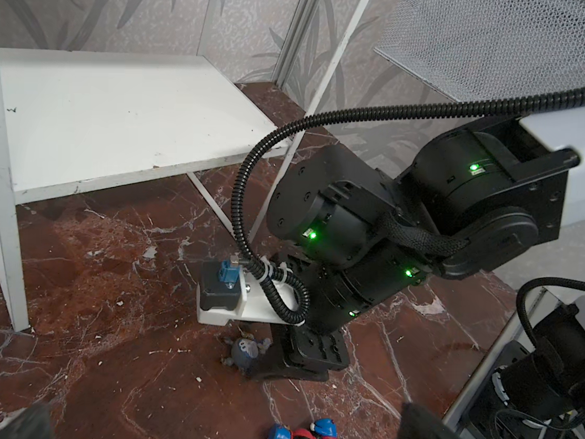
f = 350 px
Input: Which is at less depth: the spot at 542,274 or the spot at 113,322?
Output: the spot at 113,322
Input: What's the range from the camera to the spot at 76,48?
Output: around 58.0 cm
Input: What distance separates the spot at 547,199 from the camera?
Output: around 23.9 cm
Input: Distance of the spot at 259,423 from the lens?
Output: around 34.6 cm
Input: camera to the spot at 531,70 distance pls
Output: around 69.0 cm
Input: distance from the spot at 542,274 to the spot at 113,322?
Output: around 76.8 cm
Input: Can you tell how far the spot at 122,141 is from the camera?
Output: around 28.5 cm
